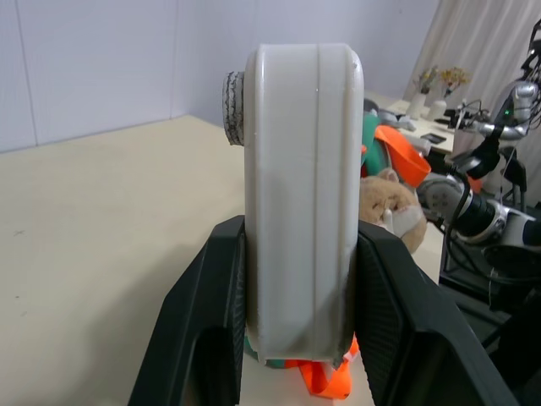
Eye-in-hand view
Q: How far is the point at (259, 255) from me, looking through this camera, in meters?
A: approximately 0.078 m
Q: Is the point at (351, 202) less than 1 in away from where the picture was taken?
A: no
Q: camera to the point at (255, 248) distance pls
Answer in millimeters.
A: approximately 79 mm
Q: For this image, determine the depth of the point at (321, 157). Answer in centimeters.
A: approximately 7.6 cm
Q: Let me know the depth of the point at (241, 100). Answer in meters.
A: approximately 0.084 m
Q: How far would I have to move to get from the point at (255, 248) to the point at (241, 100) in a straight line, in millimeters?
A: approximately 37 mm
